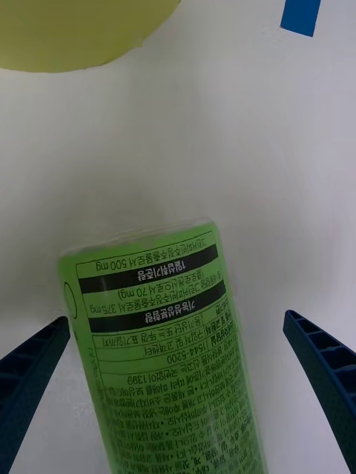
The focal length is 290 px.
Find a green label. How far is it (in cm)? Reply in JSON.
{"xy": [159, 344], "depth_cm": 8.9}
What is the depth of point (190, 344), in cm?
9.2
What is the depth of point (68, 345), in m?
0.151
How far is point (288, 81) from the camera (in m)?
0.157
